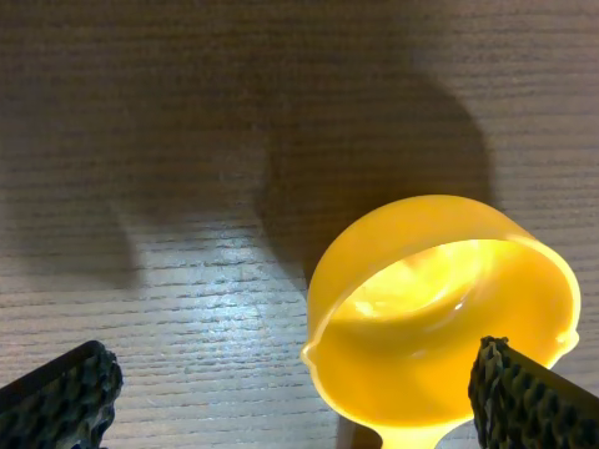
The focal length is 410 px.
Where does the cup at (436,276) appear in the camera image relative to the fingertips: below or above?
In the camera image, the cup at (436,276) is above the fingertips.
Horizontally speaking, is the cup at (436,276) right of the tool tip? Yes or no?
Yes.
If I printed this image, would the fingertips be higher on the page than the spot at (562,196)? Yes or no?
No.
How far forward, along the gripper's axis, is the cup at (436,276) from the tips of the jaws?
It's 3.1 cm.
